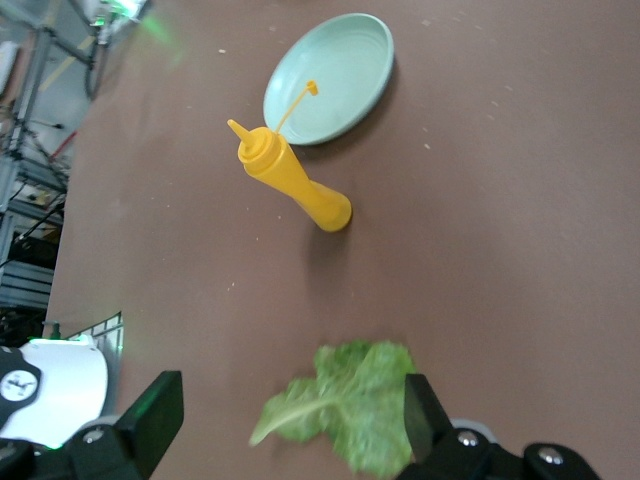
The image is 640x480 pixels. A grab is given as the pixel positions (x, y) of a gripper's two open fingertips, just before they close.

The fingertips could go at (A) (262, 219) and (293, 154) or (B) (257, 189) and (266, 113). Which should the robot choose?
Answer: B

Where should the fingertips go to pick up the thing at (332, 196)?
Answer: [[229, 164], [296, 141]]

